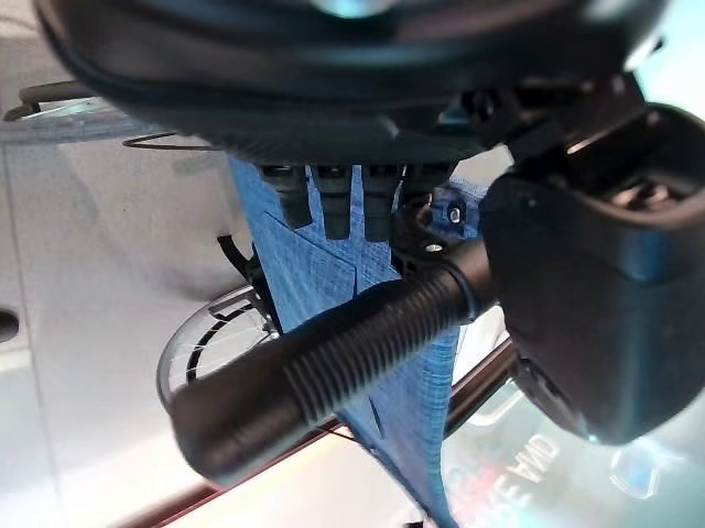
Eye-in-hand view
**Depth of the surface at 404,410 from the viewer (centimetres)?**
24.2

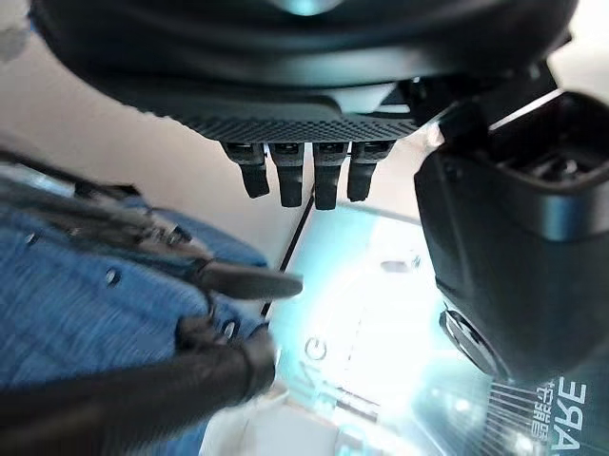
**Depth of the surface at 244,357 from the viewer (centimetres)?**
11.0

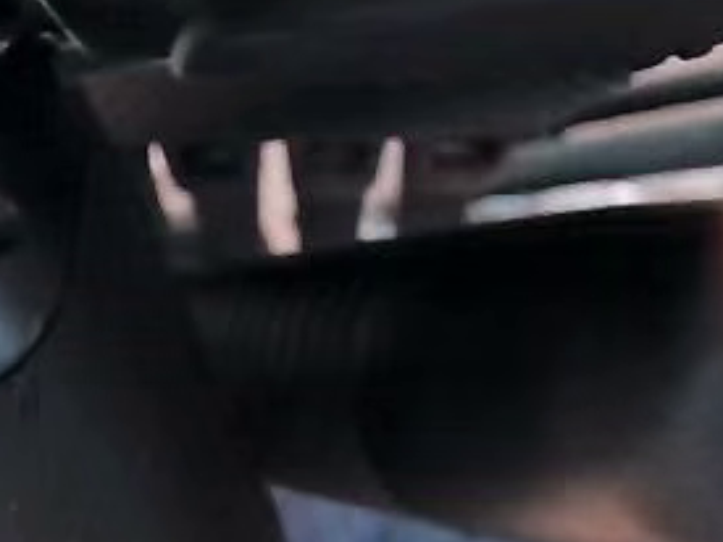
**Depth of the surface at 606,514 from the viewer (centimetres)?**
8.5

